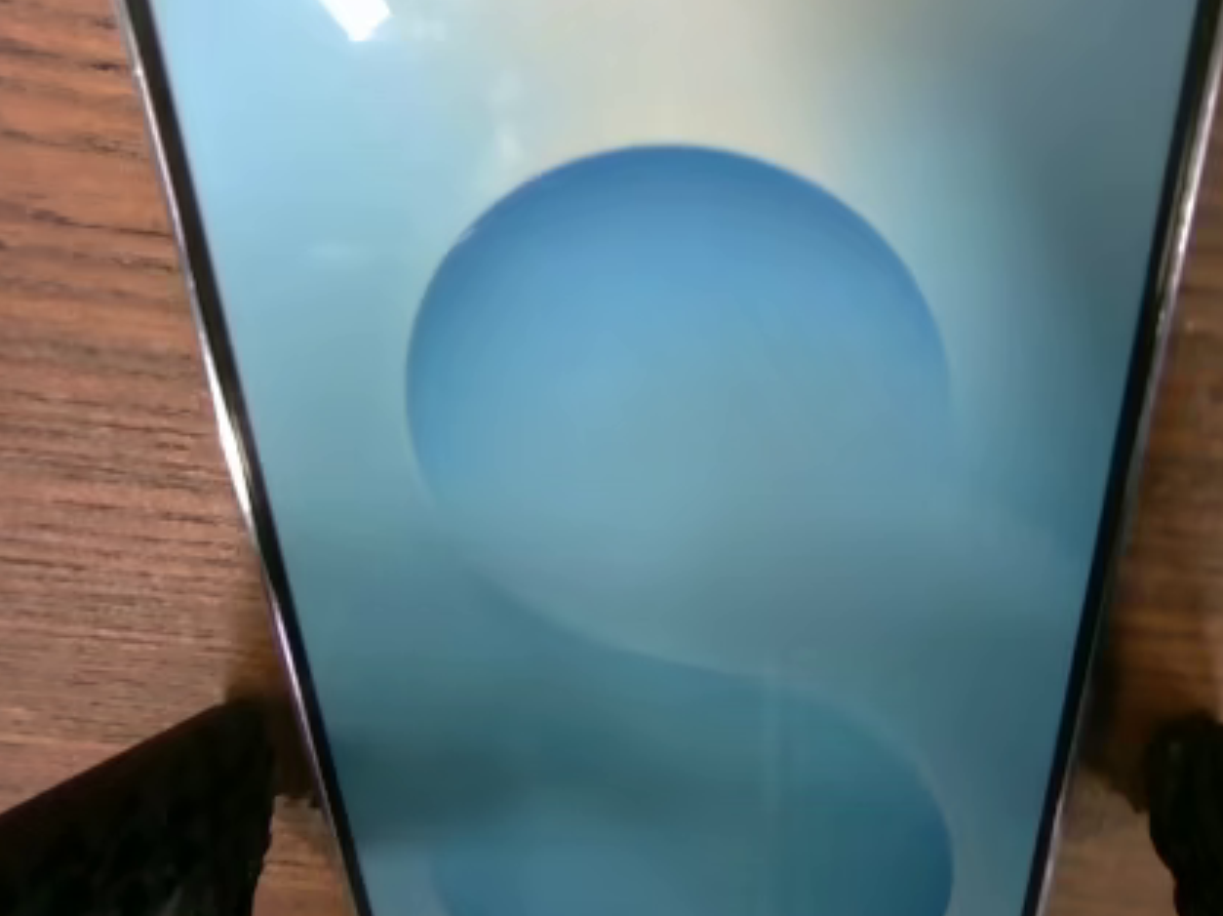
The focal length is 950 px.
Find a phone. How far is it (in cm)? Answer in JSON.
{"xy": [686, 188], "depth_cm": 6.5}
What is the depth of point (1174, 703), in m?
0.09
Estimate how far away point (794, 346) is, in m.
0.07
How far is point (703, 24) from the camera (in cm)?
6.2
